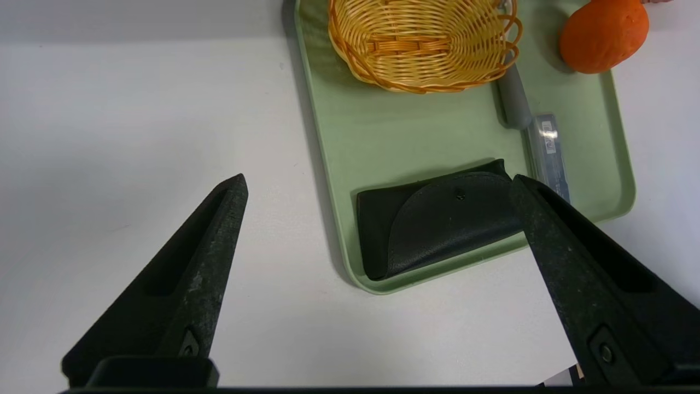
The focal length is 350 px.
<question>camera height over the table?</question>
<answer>27.9 centimetres</answer>
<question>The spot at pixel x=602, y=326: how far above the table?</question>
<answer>22.5 centimetres</answer>
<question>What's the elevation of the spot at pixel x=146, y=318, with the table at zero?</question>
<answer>20.1 centimetres</answer>
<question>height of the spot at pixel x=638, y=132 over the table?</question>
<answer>0.0 centimetres</answer>
